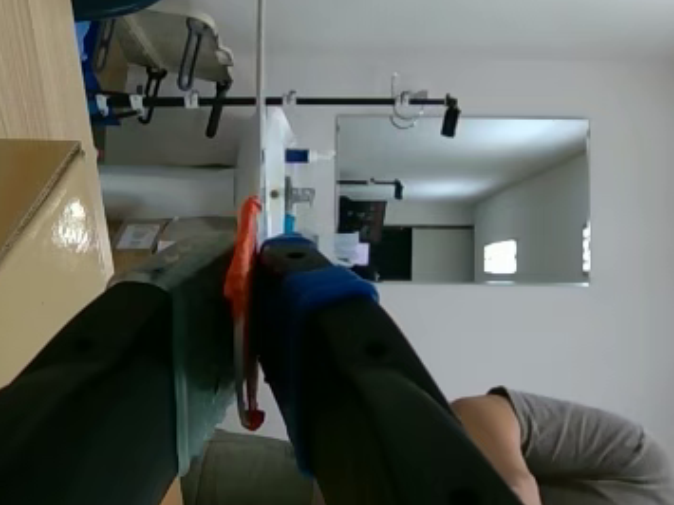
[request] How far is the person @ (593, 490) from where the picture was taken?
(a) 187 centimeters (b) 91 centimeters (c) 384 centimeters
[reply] (b)
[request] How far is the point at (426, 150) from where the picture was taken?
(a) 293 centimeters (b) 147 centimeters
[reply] (a)
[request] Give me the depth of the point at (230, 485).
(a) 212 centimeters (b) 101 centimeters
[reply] (b)
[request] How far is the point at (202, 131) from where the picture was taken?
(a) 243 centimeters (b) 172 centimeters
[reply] (a)
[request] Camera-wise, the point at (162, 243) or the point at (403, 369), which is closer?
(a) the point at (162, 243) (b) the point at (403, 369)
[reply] (b)
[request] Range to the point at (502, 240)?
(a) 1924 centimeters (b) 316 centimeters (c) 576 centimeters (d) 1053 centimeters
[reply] (b)
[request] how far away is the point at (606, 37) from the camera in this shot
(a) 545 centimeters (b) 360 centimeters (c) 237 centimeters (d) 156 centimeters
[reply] (c)
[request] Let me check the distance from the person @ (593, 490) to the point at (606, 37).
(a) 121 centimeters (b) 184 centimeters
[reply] (b)
